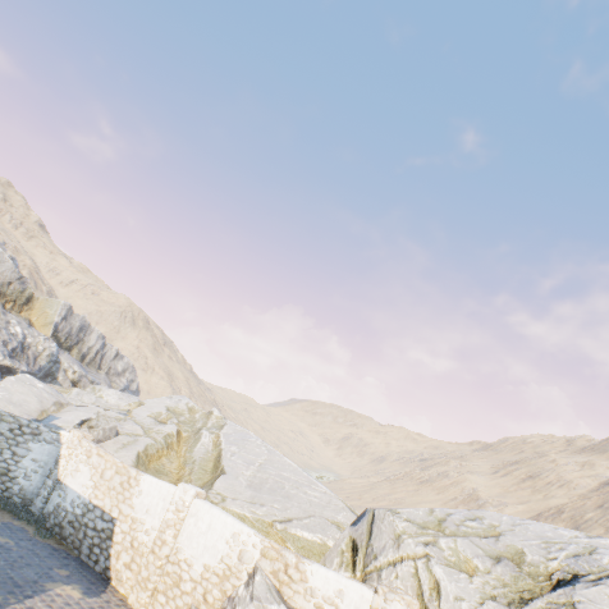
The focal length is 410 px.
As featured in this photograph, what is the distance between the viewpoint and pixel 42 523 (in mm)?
13464

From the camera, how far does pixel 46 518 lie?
1360cm

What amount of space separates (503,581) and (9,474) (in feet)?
54.2

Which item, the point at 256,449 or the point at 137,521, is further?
the point at 256,449

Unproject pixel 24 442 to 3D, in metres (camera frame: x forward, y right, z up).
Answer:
(15.06, -10.47, -5.28)

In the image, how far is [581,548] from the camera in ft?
36.4

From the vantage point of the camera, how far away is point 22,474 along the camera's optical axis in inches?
578

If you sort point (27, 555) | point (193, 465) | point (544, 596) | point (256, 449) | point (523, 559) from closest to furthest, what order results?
point (544, 596)
point (523, 559)
point (27, 555)
point (193, 465)
point (256, 449)

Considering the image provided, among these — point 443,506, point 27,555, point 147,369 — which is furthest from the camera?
point 147,369

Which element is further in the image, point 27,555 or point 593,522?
point 593,522

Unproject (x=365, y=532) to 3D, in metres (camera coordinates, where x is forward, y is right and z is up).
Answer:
(10.87, 1.71, -6.49)

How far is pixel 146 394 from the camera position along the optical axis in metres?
68.2

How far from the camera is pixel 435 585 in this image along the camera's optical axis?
8.21 meters

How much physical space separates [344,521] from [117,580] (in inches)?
281

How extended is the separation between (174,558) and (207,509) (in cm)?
152

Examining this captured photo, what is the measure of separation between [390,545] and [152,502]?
703 centimetres

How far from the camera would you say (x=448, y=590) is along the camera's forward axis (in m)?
7.93

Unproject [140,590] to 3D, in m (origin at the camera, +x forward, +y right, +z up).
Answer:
(10.32, -4.41, -7.73)

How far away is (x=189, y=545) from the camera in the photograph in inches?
411

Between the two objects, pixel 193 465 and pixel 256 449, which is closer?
pixel 193 465

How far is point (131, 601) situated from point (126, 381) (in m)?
35.8

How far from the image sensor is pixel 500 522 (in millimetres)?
12329

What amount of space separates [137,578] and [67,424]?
8.17 meters
